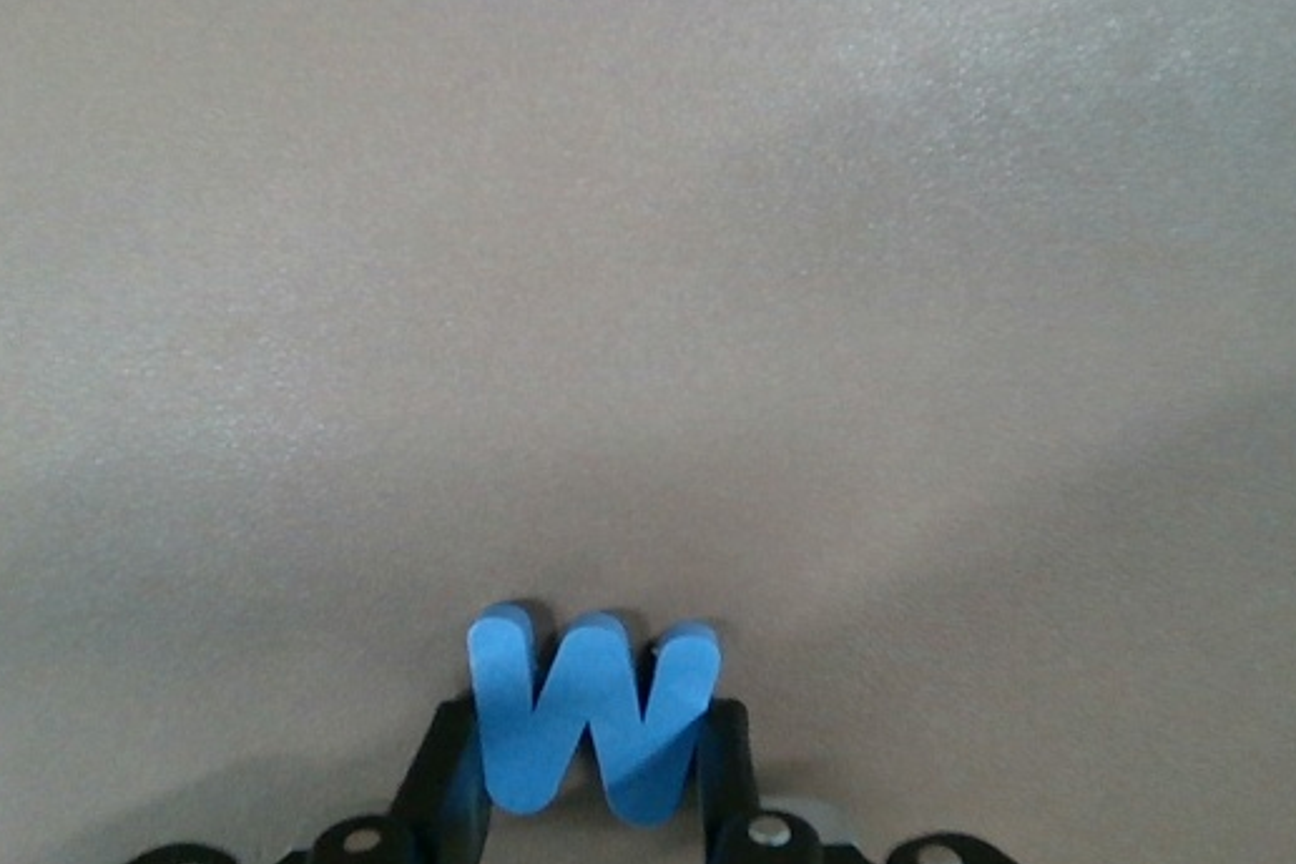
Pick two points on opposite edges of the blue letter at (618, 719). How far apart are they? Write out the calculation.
Actual span ≈ 3.3 cm
Edge pixels: (479, 705), (696, 727)
Span in pixels = √((696 - 479)² + (727 - 705)²) = 218 px
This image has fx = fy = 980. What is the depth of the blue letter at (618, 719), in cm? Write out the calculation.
Depth = focal length × actual span / span in pixels = 980 × 3.3 / 218 = 14.8 cm
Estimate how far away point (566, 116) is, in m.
0.15
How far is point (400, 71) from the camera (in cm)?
14.8
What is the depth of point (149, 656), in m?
0.16
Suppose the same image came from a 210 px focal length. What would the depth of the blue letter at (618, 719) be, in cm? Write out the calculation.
Depth = focal length × actual span / span in pixels = 210 × 3.3 / 218 = 3.2 cm
